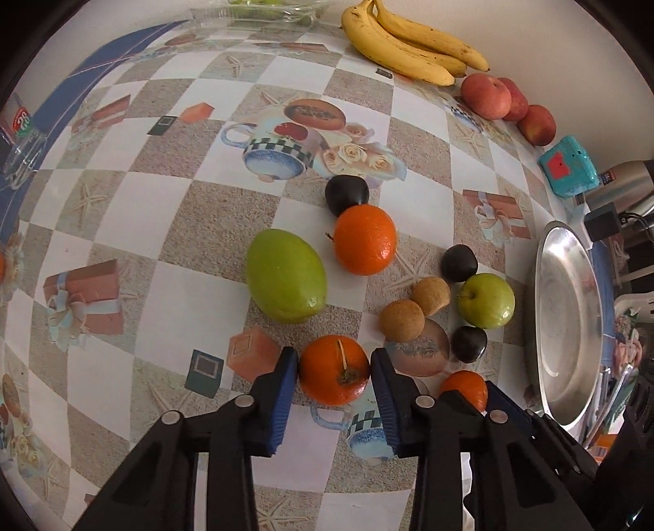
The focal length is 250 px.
**Question:** So how far away from us is pixel (299,317) in this picture? No need to be exact.
**Answer:** 5 inches

**Question:** camera to pixel (429,136) distance pls
No need to be exact.
**Answer:** 8 inches

**Question:** Verify: pixel (461,338) has smaller depth from the camera than pixel (496,216). Reply YES or NO.
**Answer:** YES

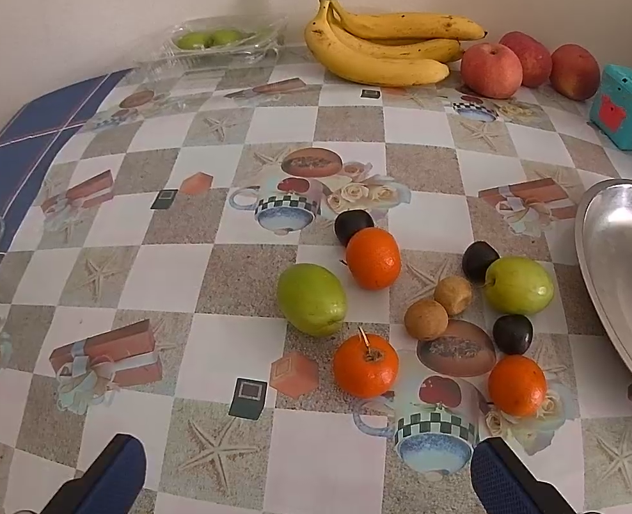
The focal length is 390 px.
**Question:** So how far away from us is pixel (551,369) in this picture? No need to be exact.
**Answer:** 9 inches

**Question:** camera to pixel (615,313) distance pls
No need to be exact.
**Answer:** 9 inches

**Question:** Verify: pixel (441,489) has smaller depth from the camera than pixel (478,221). Reply YES or NO.
**Answer:** YES

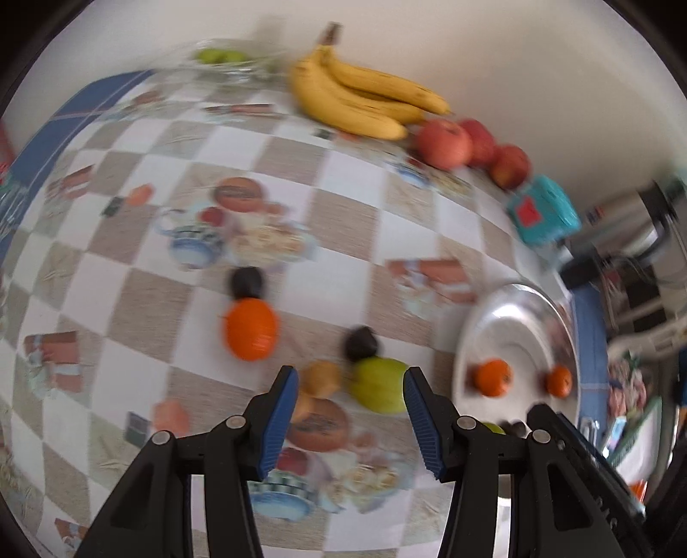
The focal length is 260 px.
**Question:** So how far away from us is pixel (444,377) in this picture? No need to be exact.
**Answer:** 8 inches

**Question:** camera to pixel (542,316) distance pls
No need to be exact.
**Answer:** 10 inches

**Question:** Verify: pixel (348,495) has smaller depth from the camera than pixel (177,159). Reply YES or NO.
**Answer:** YES

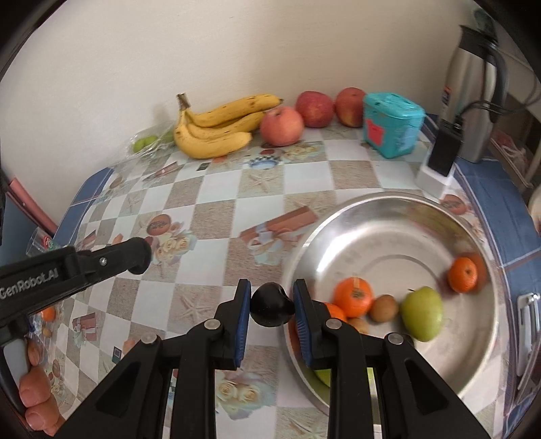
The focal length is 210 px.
**Question:** So how far away from us is pixel (402,291) in this picture? No need to be exact.
**Answer:** 7 inches

**Question:** camera to pixel (389,303) distance pls
No need to be exact.
**Answer:** 6 inches

**Question:** Verify: pixel (247,251) has smaller depth from the camera than pixel (326,104). Reply YES or NO.
**Answer:** YES

